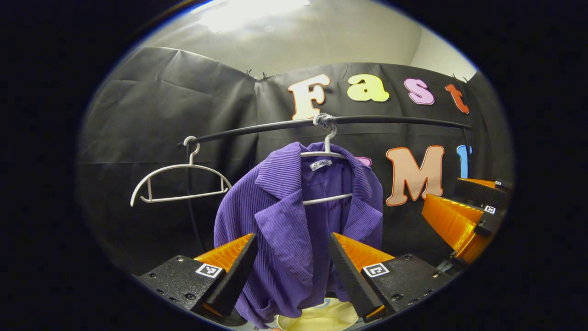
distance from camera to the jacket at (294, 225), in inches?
About 6.3in.
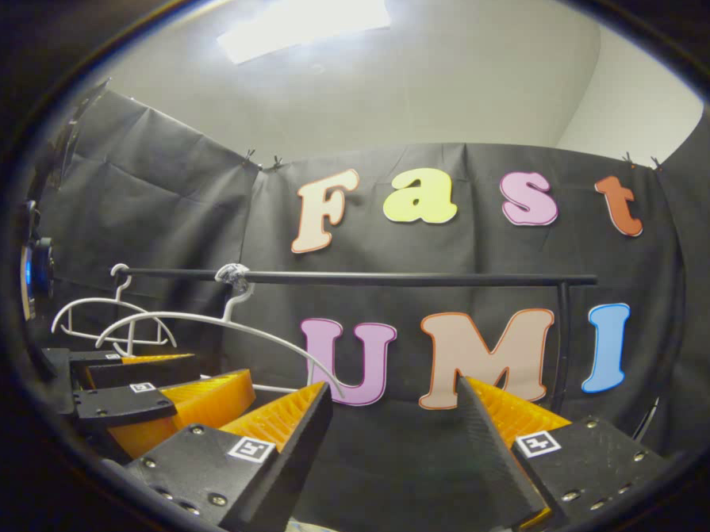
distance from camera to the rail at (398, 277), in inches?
About 11.7in.
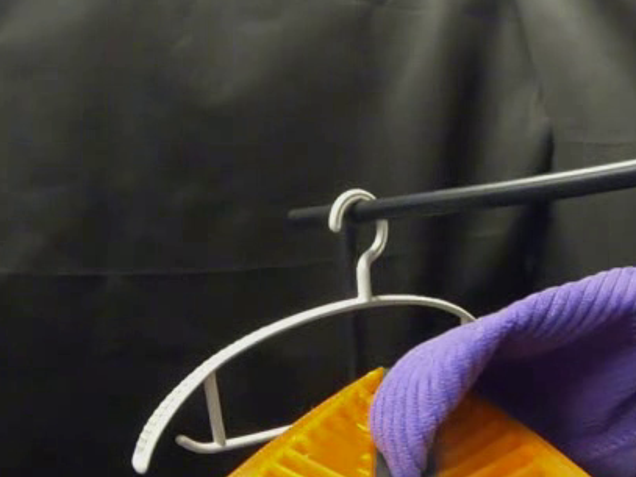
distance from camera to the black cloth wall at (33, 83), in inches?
About 15.4in.
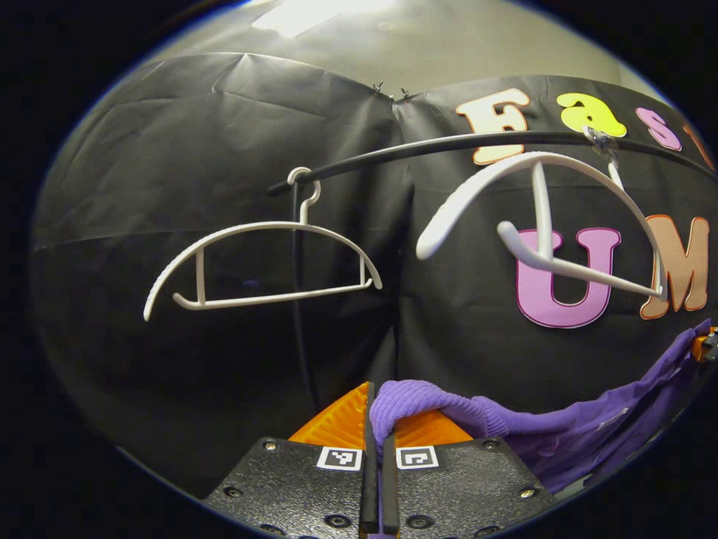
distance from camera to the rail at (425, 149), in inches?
About 8.0in.
